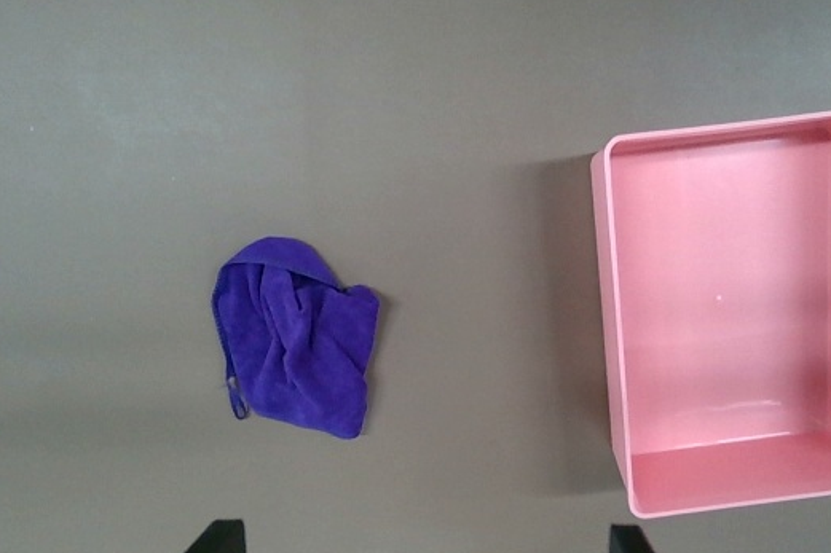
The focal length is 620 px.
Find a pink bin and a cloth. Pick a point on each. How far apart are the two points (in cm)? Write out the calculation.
Pink bin: at (755, 241), depth ~ 57.2 cm
Cloth: at (295, 329), depth ~ 54.7 cm
Difference across the image ~ 42.8 cm
Depth difference = 57.2 - 54.7 = 2.5 cm
Total distance = sqrt(difference across the image**2 + depth difference**2) = sqrt(42.8**2 + 2.5**2) = 42.9 cm
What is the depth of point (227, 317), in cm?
57.7
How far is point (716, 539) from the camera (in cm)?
64.4
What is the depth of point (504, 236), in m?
0.572
